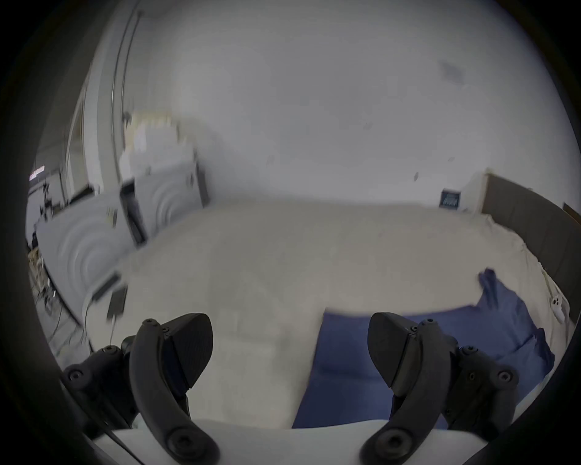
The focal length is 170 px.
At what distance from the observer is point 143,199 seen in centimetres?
76.7

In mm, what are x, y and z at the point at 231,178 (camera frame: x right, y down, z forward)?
(-465, -425, 1272)

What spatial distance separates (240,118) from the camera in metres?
1.036

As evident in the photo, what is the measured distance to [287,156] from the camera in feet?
3.565

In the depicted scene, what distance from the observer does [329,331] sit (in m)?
0.302

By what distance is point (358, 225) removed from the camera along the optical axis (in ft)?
2.311

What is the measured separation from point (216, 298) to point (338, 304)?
0.978ft

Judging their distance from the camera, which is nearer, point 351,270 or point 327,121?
point 351,270

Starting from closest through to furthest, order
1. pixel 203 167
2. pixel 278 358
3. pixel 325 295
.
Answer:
pixel 278 358 < pixel 325 295 < pixel 203 167

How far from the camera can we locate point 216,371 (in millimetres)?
230

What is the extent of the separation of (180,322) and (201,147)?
5.048 feet

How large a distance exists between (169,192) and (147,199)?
185 millimetres

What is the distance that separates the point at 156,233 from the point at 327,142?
3.997 ft

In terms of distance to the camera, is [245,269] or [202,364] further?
[245,269]

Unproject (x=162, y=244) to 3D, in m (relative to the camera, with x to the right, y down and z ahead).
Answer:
(-0.614, 0.058, 0.683)

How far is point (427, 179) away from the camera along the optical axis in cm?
86.6

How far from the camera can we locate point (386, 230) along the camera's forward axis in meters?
0.651

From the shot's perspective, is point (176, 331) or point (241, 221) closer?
point (176, 331)

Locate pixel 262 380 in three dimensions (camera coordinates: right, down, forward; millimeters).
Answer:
(-48, 250, 220)

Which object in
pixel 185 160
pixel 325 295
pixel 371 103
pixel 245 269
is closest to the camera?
pixel 325 295

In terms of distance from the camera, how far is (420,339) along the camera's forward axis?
5.0 centimetres

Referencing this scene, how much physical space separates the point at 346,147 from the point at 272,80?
0.671m

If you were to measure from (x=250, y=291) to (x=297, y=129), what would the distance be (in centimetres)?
99.9
